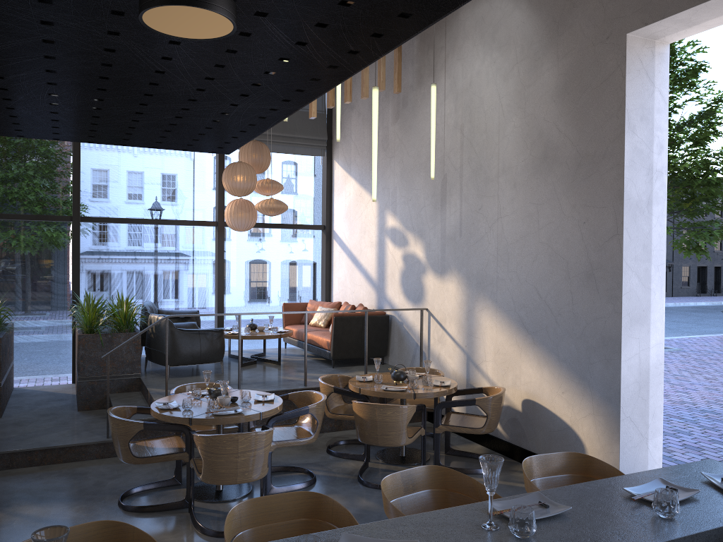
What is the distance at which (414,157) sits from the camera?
8.08 metres

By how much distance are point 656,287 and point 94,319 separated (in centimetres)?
610

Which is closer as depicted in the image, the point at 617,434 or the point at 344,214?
the point at 617,434

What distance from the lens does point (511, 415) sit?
6.31 m

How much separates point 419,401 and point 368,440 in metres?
1.62

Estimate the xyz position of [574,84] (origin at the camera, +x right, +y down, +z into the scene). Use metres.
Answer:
(1.89, -1.65, 5.55)

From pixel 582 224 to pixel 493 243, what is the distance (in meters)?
1.26

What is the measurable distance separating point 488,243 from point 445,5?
19.6 ft

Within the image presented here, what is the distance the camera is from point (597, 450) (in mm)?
5291

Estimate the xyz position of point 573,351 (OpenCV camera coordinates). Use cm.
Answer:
(188, 71, 554)

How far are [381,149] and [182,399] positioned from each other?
486 cm

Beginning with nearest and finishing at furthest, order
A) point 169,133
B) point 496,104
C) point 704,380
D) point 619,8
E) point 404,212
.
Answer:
point 169,133 → point 619,8 → point 496,104 → point 404,212 → point 704,380

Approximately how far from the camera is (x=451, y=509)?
220 cm

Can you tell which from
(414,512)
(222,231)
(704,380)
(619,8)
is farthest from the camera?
(704,380)

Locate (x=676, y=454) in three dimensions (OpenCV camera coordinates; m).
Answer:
(3.36, 1.95, 6.67)

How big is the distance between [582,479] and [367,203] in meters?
6.70

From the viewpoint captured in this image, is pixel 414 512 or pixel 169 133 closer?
pixel 169 133

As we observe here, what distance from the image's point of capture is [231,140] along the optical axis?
1753 mm

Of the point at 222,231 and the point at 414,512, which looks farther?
the point at 222,231

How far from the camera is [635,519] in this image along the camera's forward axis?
213cm

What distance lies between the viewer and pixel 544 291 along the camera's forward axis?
5.88 meters

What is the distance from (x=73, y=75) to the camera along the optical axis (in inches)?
45.1

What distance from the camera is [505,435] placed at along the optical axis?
6393 mm
